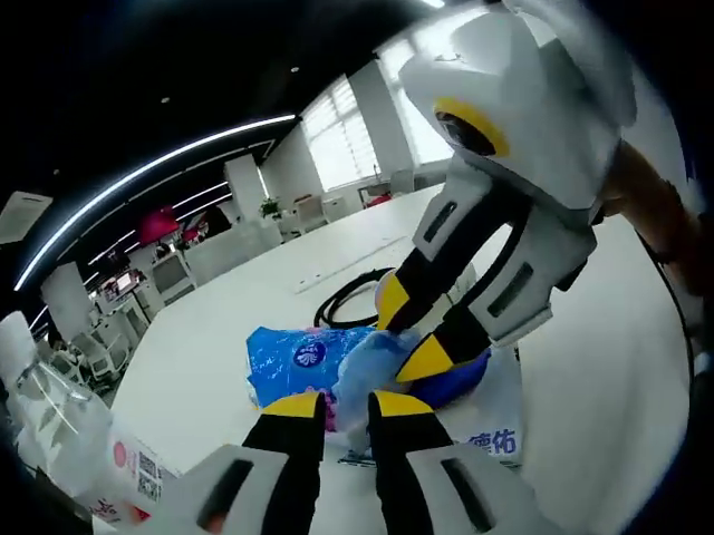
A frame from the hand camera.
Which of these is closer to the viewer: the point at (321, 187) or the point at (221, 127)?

The point at (221, 127) is closest.

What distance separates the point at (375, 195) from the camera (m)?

Estimated at 3.00m.

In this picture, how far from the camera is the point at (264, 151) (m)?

Looks like 5.06m.

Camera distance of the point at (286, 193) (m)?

Roughly 5.34m.

